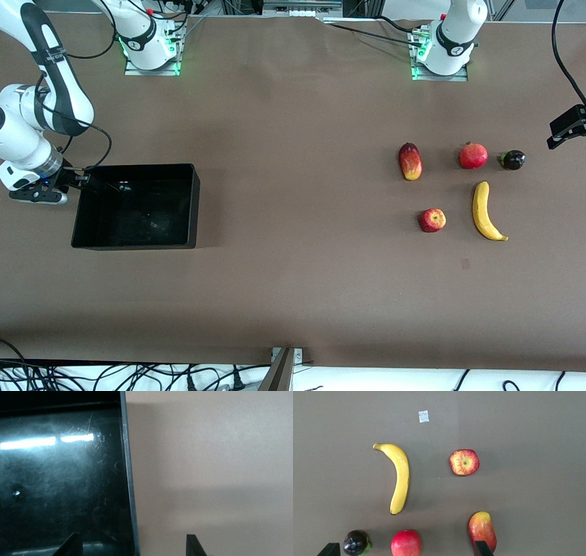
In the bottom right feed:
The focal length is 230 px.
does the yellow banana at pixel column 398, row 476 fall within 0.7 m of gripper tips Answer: yep
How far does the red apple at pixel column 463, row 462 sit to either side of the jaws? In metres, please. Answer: 0.108 m right
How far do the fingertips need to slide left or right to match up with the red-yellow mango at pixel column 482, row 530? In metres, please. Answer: 0.155 m right
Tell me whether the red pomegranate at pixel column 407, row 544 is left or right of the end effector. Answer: left
